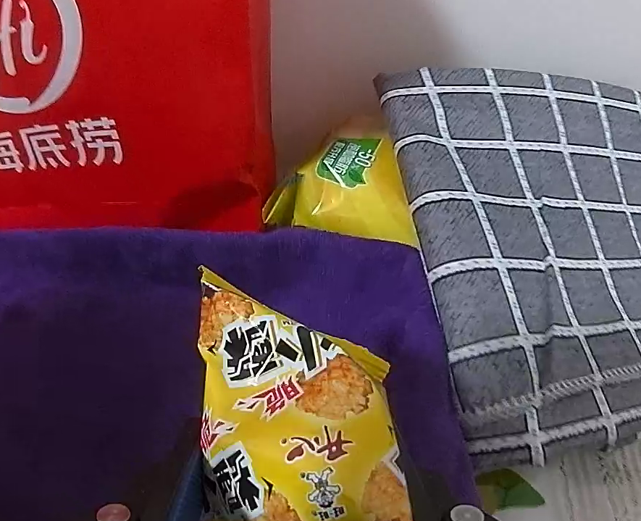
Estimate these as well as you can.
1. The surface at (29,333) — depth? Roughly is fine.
21 centimeters
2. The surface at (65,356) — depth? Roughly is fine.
20 centimeters
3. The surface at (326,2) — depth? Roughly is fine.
26 centimeters
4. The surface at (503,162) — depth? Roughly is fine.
24 centimeters
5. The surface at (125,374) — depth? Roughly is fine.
20 centimeters
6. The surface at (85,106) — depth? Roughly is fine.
18 centimeters
